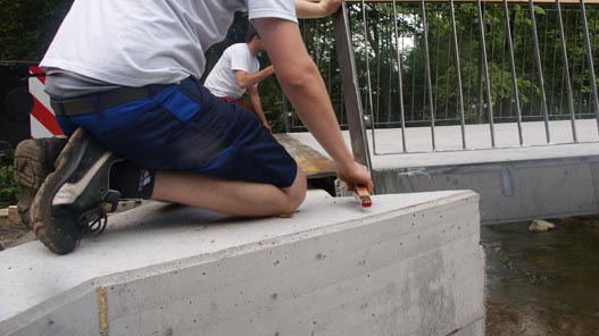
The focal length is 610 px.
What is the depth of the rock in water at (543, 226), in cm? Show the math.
Edge pixels: (528, 225), (555, 225)
True size ≈ 31.7 cm
Apparent size = 555 - 528 = 27 px
Depth = focal length * true size / apparent size = 610 * 31.7 / 27 = 716.2 cm
